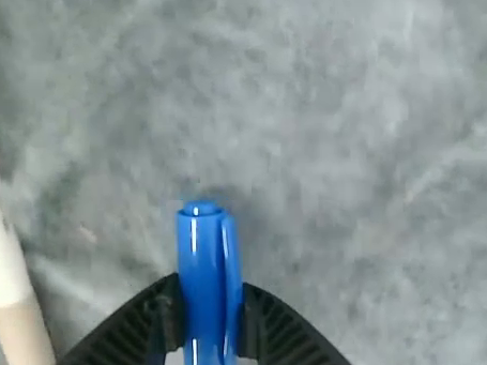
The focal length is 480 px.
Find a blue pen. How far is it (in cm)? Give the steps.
Location: (209, 271)
Edges: (186, 339), (237, 335)
Apparent size = sqrt((237 - 186)**2 + (339 - 335)**2) = 51 px
Real size ~ 1.2 cm
Distance from the camera = focal length * real size / apparent size = 480 * 1.2 / 51 = 11.3 cm
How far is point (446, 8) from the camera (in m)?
0.10
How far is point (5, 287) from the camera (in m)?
0.12
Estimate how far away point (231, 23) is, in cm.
10.1
